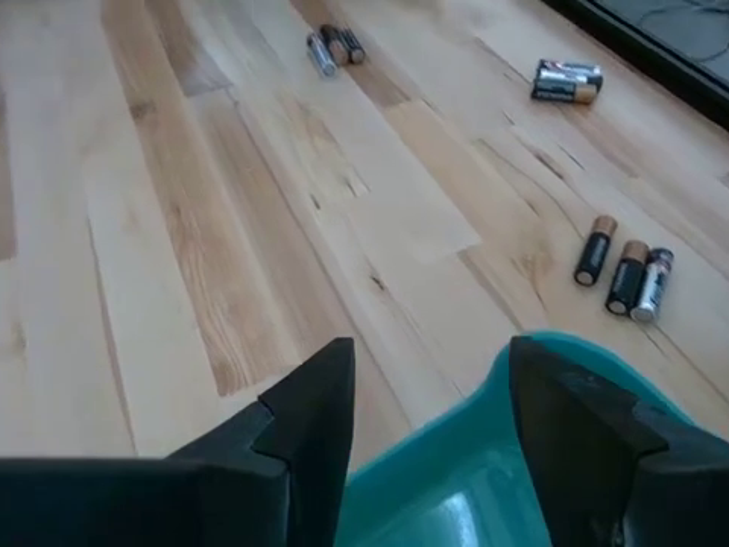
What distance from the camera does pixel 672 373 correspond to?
0.806 feet

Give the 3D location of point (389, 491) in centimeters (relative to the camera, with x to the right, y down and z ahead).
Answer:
(1.0, 8.9, 19.9)

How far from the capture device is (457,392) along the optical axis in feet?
0.801

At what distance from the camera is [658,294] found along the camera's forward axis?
260mm

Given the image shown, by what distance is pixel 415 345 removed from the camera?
0.856 feet

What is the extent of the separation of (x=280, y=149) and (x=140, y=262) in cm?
12.6

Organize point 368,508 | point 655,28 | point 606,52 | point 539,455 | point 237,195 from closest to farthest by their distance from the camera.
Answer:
1. point 539,455
2. point 368,508
3. point 237,195
4. point 606,52
5. point 655,28

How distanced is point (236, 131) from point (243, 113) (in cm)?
2.2

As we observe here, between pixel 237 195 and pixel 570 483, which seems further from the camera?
pixel 237 195

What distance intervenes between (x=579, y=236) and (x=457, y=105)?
151 mm

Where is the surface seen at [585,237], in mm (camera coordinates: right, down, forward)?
(138, -22, 302)

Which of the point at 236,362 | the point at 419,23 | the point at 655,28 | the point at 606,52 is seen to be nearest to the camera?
the point at 236,362

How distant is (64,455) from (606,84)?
1.475 ft

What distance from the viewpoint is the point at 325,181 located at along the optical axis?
33.8 cm

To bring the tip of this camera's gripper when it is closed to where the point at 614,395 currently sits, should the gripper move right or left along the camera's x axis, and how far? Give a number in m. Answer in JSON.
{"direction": "right", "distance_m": 0.023}

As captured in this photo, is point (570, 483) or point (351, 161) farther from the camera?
point (351, 161)

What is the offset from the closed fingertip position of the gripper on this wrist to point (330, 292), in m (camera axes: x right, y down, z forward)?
(-0.034, -0.008, 0.175)

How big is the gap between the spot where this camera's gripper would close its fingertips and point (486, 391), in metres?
0.091

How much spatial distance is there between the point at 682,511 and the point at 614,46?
48.0 cm

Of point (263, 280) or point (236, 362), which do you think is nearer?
point (236, 362)

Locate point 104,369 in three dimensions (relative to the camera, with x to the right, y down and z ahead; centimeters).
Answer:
(-13.5, 5.0, 25.9)

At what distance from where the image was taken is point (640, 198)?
1.052 ft

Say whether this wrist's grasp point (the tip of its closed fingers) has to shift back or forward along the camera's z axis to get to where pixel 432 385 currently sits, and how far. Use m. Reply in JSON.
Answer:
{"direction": "forward", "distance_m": 0.139}

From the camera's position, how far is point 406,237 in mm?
306

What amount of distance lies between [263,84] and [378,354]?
0.873 ft

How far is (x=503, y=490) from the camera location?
213 millimetres

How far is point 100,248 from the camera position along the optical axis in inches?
12.16
